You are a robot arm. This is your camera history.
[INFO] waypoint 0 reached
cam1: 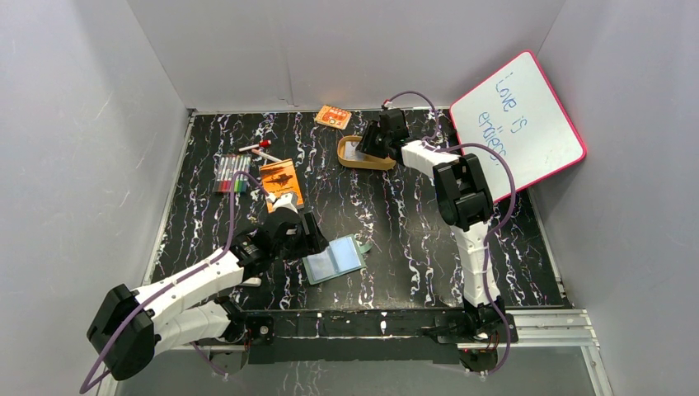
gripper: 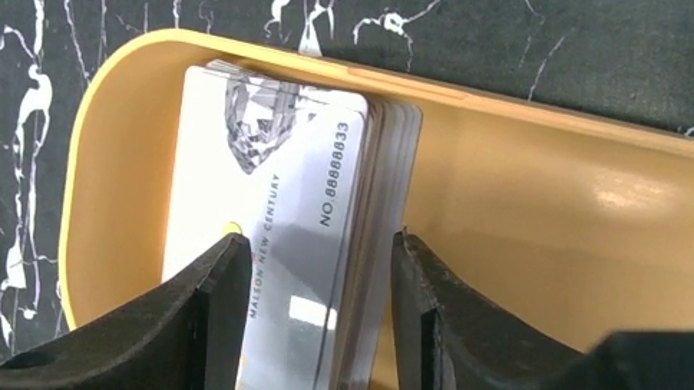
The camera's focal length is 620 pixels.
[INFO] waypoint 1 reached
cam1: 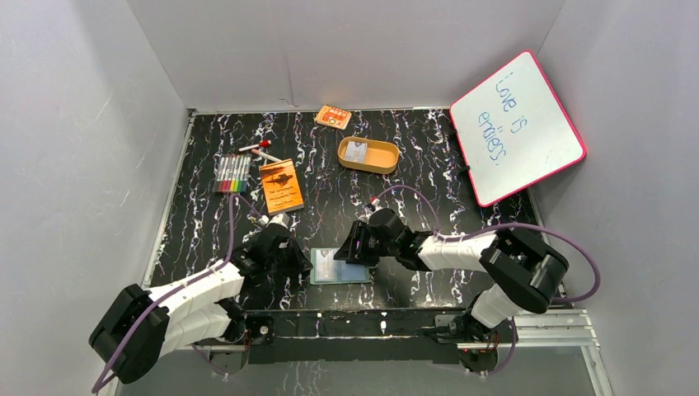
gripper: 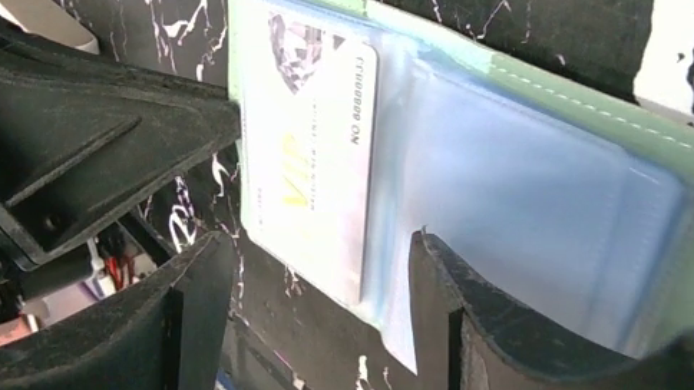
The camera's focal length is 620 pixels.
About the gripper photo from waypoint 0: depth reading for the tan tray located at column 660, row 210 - 13.1 centimeters
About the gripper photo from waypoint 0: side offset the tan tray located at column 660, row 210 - right: 7.3 centimeters
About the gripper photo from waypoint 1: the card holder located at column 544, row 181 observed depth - 12.7 centimeters
